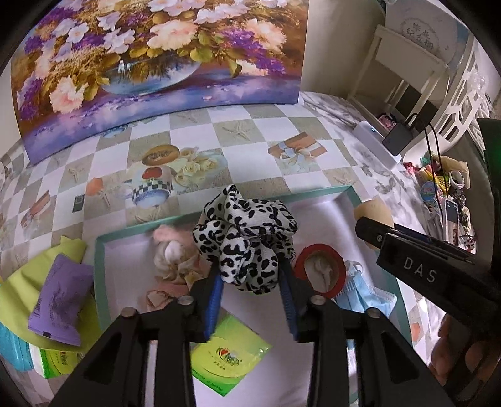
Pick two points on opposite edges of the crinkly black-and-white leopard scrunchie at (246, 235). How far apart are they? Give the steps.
Real span ~ 5.3 cm
Edge pixels: (225, 281), (263, 200)
Apparent span = sqrt((263 - 225)**2 + (281 - 200)**2) = 89 px
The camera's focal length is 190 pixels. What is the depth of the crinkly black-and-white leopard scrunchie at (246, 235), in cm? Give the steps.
Depth = focal length * real span / apparent span = 190 * 5.3 / 89 = 11.3 cm
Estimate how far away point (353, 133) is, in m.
0.331
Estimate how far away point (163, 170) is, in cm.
22.0
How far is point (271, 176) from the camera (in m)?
0.239
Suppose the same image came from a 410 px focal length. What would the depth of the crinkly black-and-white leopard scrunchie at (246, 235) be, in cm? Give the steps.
Depth = focal length * real span / apparent span = 410 * 5.3 / 89 = 24.4 cm
